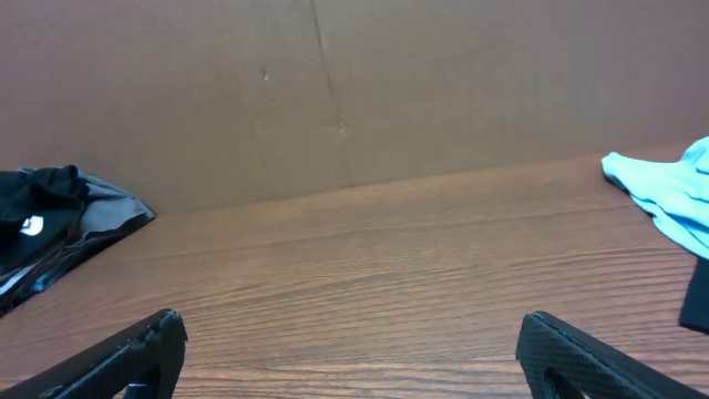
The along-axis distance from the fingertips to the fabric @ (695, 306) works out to fifteen centimetres.
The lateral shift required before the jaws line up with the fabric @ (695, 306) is twenty-seven centimetres right.
